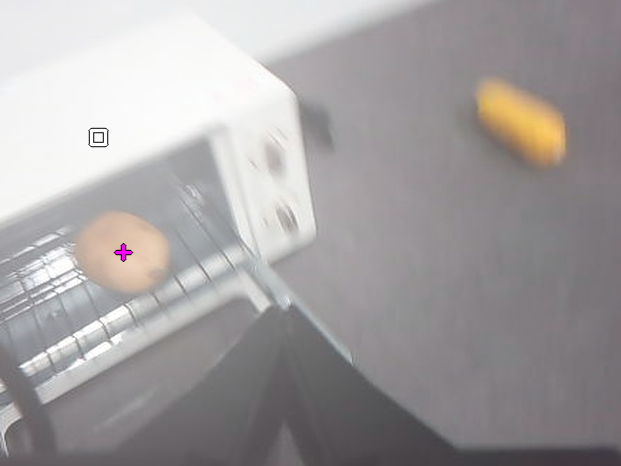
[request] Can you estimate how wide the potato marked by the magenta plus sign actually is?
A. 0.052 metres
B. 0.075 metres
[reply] B
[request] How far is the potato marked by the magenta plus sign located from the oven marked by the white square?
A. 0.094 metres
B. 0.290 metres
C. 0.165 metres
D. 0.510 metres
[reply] A
